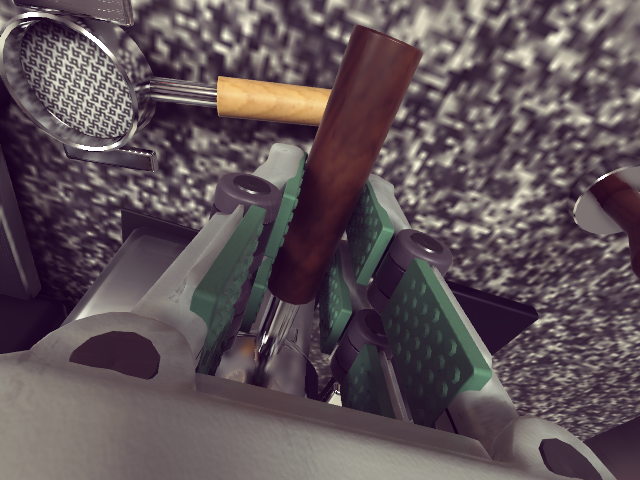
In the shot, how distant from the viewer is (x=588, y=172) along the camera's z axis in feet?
0.81

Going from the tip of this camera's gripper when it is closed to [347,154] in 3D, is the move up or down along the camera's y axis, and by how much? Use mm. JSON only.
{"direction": "up", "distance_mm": 26}

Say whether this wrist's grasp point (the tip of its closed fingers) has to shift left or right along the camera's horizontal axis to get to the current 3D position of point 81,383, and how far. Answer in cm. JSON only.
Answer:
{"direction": "left", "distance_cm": 1.8}

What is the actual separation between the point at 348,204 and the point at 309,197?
13 mm

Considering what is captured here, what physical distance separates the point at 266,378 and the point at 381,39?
0.426 feet

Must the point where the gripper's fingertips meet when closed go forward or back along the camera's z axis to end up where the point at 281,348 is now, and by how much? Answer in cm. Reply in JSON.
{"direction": "forward", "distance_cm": 3.4}

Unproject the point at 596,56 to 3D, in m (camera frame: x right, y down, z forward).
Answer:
(0.155, -0.103, 0.200)

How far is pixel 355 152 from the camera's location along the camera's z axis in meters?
0.11

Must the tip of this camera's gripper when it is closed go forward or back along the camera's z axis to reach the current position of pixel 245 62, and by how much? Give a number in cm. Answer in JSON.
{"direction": "forward", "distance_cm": 8.8}

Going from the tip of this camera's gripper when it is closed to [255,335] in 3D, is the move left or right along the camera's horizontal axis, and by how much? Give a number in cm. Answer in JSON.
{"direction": "left", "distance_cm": 2.7}

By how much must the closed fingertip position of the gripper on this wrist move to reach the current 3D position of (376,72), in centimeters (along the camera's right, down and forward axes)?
(1.8, -4.6, -3.2)

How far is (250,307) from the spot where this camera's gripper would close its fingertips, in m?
0.03

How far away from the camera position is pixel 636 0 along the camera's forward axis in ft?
0.60

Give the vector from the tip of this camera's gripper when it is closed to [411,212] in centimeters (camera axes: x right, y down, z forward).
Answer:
(7.4, -2.1, 14.9)

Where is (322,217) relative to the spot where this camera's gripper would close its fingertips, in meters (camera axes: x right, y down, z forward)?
(0.004, -0.007, -0.011)

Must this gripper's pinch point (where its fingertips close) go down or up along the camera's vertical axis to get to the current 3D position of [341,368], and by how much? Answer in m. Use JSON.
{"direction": "down", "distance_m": 0.039}

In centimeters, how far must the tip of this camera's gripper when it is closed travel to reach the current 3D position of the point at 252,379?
6.5

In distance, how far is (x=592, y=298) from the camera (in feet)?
1.06

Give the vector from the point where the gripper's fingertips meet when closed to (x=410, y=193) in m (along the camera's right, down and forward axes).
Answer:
(0.071, -0.035, 0.138)

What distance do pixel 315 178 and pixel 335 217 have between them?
1.5 cm
